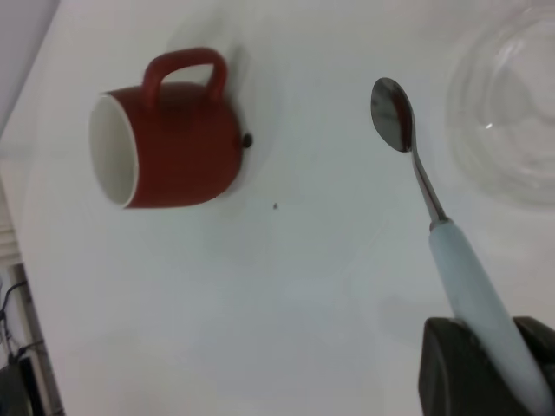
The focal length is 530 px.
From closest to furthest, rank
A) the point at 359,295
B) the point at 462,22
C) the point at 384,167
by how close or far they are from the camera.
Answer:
1. the point at 462,22
2. the point at 384,167
3. the point at 359,295

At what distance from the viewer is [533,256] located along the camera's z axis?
0.25m

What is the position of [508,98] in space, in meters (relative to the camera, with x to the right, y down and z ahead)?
(0.107, -0.052, 0.242)

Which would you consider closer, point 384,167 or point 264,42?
point 384,167

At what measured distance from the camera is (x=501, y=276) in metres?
0.26

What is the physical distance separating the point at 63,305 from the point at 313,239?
1.826 feet

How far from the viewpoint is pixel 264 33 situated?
357 millimetres

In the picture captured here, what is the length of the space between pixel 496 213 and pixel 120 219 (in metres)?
0.43

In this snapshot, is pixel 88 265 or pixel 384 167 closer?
pixel 384 167

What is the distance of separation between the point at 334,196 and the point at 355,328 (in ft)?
0.28

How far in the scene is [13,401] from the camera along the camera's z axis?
1352mm

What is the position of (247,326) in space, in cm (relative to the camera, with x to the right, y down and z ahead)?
(-2.1, 9.3, 43.1)

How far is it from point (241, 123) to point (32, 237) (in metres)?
0.59

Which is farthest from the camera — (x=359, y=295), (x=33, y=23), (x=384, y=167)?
(x=33, y=23)

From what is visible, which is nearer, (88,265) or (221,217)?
(221,217)

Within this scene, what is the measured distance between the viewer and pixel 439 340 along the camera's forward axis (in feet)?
0.37

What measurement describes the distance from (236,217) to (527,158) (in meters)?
0.23

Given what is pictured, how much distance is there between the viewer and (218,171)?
383 mm

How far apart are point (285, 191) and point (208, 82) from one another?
0.10 m

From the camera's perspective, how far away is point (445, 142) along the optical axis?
27.0cm

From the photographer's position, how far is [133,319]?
601 mm

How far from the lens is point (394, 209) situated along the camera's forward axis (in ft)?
0.98

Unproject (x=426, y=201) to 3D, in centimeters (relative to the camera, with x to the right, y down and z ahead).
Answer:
(7.8, -0.6, 27.0)
